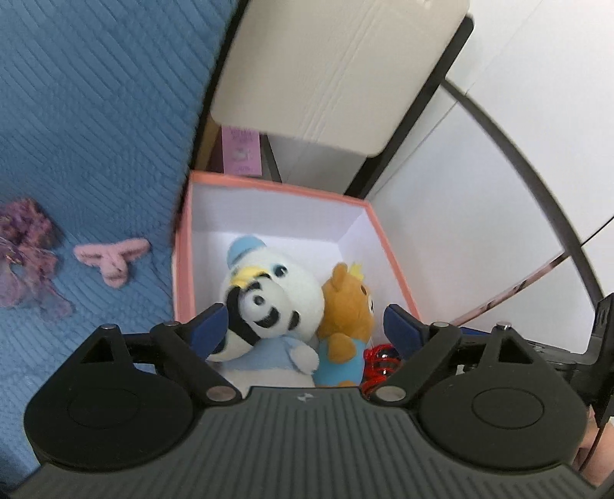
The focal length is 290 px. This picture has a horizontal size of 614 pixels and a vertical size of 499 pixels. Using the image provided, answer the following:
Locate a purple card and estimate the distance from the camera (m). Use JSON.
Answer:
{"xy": [241, 152], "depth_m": 0.897}

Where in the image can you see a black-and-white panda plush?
(261,307)

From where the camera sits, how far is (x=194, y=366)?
71mm

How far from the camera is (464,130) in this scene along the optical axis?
428 mm

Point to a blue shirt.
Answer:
(329, 370)

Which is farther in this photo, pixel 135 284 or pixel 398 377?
pixel 135 284

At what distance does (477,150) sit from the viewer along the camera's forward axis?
40.3cm

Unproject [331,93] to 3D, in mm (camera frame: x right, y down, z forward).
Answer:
(32, -226, 358)

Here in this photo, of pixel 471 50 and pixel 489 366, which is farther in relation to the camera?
pixel 471 50

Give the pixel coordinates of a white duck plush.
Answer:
(295, 284)

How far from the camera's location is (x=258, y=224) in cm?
44.5

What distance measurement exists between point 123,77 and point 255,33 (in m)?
0.16

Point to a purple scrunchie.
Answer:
[27, 257]

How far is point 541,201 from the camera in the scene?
12.11 inches

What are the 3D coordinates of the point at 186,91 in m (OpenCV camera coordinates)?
(-0.127, -0.169, 0.242)

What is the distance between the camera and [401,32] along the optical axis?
0.30 meters

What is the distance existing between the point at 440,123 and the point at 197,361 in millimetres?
574

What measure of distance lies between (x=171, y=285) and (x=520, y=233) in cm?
51.6

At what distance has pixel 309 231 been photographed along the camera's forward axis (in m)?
0.49

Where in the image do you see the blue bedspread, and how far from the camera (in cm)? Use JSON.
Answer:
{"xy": [96, 114], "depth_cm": 22.2}

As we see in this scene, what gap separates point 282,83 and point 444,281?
395 mm

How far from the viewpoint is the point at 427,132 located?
0.51 meters
